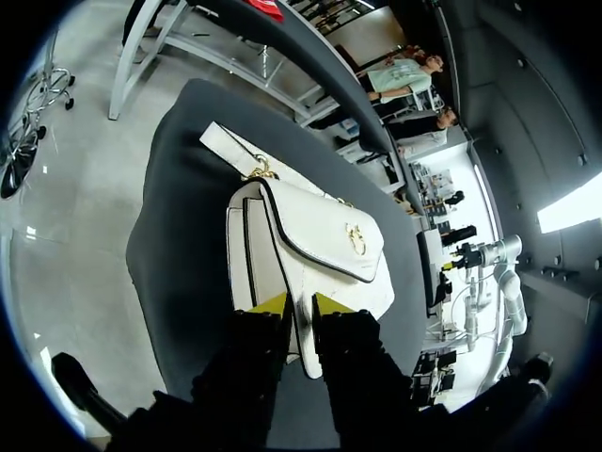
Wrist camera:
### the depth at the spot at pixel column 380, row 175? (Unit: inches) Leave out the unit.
156.9

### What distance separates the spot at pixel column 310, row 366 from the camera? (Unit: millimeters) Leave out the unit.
100

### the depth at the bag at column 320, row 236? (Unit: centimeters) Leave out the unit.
13.3

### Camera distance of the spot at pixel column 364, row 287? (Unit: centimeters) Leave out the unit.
17.6

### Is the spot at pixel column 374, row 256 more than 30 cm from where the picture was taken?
Nope

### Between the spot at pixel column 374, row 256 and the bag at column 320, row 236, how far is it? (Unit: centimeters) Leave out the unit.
7.9

